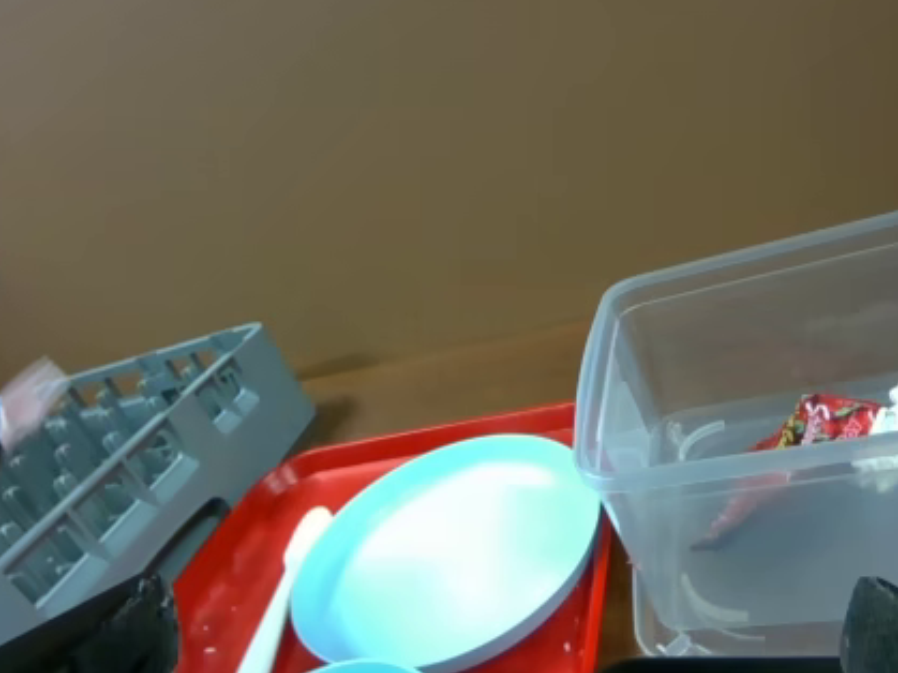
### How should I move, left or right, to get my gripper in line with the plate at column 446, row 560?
That's left.

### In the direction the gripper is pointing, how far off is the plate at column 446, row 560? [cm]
24.0 centimeters.

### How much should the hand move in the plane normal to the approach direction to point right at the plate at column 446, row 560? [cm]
Move the gripper 3.8 centimeters to the left and 20.1 centimeters down.

